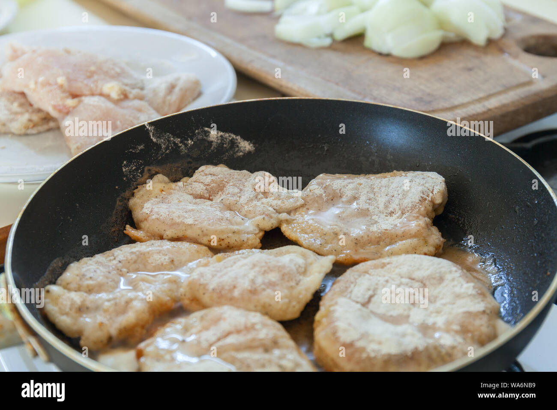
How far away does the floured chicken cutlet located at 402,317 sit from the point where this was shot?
Estimated at 37.6 centimeters.
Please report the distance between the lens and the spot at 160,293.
Close to 39.7 centimeters.
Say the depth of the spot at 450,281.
Maybe 39.0 centimeters.
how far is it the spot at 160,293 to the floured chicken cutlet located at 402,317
Around 12.2 centimeters, point to point.
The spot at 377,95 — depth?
Roughly 55.6 centimeters.
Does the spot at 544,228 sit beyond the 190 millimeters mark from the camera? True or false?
True
